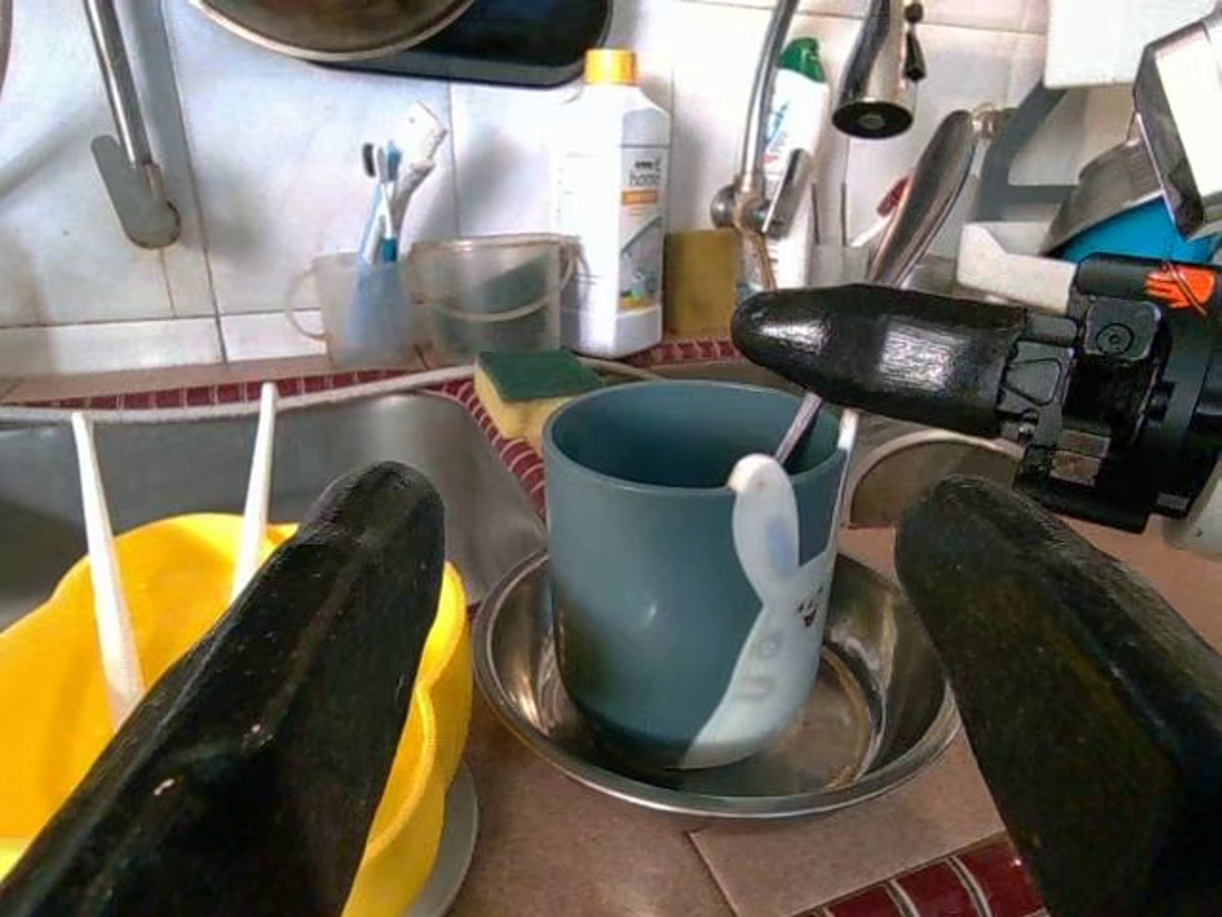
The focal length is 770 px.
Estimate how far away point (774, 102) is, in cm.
66.4
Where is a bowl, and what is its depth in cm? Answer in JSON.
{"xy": [881, 717], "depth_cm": 23.1}
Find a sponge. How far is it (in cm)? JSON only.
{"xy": [520, 386], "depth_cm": 47.0}
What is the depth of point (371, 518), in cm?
8.4
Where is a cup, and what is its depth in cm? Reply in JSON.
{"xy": [680, 667], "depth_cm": 20.6}
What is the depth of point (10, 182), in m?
0.514
